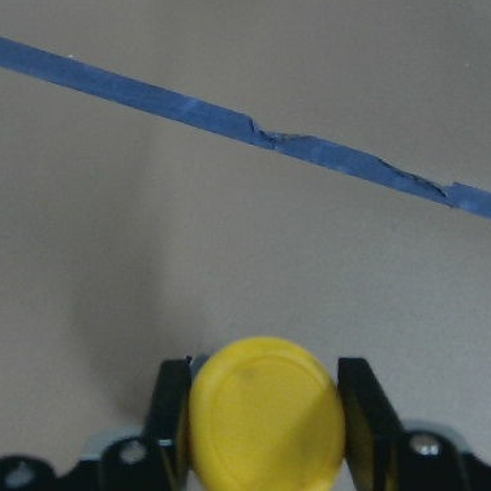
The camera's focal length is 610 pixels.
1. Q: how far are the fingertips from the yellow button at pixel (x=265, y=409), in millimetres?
11
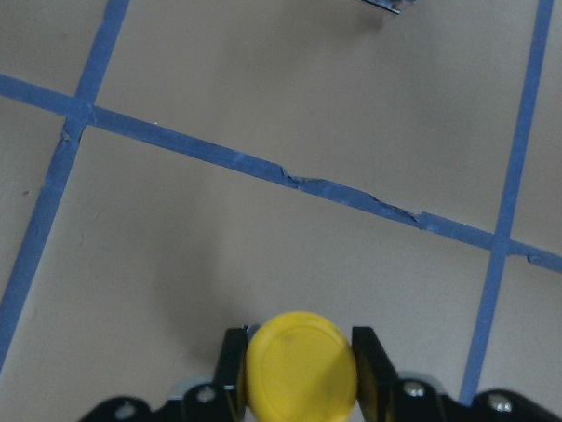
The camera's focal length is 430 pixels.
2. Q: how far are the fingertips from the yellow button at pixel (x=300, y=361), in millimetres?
10
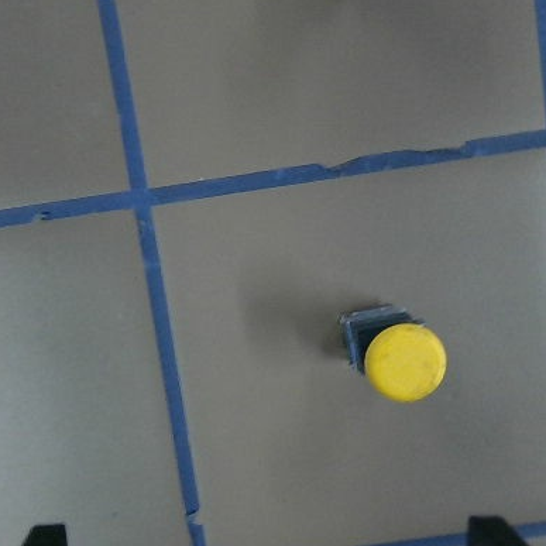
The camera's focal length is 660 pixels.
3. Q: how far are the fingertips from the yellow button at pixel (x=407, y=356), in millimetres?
176
